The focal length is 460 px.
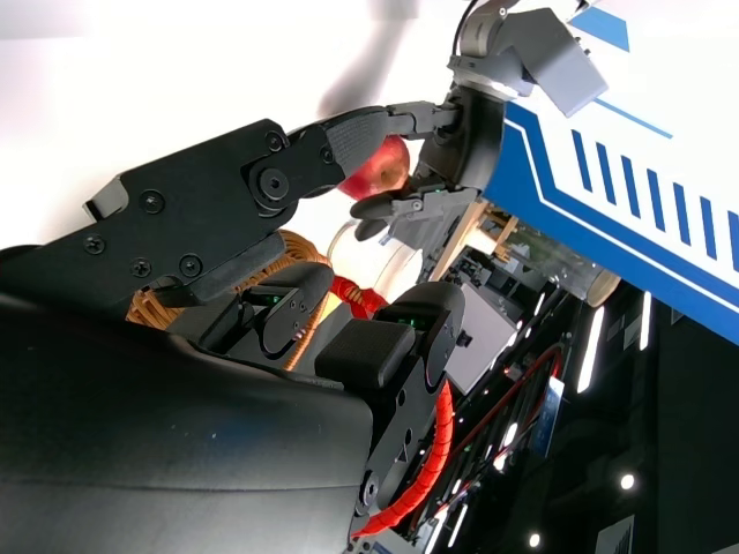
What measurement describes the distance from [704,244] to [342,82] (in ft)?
3.576

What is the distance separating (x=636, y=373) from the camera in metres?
4.065

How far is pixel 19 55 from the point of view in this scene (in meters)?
0.167

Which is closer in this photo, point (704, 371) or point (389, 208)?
point (389, 208)

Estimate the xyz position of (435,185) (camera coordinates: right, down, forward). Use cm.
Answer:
(5.7, -8.5, 41.0)

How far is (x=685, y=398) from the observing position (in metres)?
3.391

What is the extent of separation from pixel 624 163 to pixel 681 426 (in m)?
3.019

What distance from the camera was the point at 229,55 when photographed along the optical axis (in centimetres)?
25.7

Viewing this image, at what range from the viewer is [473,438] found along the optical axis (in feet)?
18.614

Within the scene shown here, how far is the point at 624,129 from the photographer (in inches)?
41.75

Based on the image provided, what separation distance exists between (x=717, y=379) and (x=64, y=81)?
408.6cm

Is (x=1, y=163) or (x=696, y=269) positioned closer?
(x=1, y=163)

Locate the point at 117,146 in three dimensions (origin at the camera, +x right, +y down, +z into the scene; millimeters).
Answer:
(-126, -66, 222)

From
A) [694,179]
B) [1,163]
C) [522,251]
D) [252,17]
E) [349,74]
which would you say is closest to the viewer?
[1,163]

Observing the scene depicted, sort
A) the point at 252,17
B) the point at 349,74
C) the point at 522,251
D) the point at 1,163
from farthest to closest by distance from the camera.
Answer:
1. the point at 522,251
2. the point at 349,74
3. the point at 252,17
4. the point at 1,163

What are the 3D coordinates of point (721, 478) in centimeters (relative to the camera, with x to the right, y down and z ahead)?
(212.9, 121.3, 275.1)

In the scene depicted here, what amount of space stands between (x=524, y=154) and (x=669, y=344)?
3553mm

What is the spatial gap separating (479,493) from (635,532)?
2.016 meters

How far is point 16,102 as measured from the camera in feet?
0.571

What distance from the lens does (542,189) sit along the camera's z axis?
1.236 meters

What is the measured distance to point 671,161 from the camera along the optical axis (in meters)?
1.040

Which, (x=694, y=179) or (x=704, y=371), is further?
(x=704, y=371)

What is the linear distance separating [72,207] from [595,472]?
14.465ft
